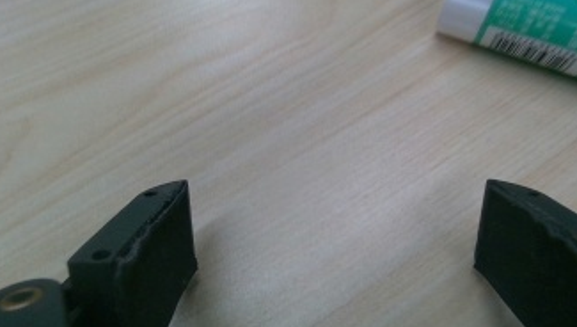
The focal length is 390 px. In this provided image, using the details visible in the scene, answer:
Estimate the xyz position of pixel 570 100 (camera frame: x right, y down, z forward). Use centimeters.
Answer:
(9.8, -2.2, 13.2)

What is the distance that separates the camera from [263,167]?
0.12 meters

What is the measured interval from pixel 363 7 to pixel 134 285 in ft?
0.44

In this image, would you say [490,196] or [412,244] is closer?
[490,196]

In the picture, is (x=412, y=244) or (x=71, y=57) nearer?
(x=412, y=244)

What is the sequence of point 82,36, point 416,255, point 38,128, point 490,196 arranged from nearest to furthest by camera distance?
1. point 490,196
2. point 416,255
3. point 38,128
4. point 82,36

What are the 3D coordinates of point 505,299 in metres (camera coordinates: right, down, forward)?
(0.047, 0.029, 0.080)

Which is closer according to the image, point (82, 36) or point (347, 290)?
point (347, 290)

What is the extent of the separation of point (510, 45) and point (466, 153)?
0.04 meters

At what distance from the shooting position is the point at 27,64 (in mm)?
148

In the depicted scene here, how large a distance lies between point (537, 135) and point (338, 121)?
0.07 metres

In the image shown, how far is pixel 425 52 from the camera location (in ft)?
0.47

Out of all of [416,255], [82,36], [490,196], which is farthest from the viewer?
[82,36]

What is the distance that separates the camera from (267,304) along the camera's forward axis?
103 mm

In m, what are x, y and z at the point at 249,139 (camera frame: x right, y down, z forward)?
(-0.013, -0.008, 0.129)

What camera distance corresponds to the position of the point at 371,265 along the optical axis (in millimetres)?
107

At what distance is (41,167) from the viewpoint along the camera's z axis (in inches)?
4.98

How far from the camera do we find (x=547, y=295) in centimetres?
6.8

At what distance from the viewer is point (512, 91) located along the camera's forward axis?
0.13 m

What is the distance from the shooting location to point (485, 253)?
8.8 cm

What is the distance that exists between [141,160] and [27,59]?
6.9 centimetres

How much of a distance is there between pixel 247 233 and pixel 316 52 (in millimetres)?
74

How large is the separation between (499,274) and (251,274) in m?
0.06
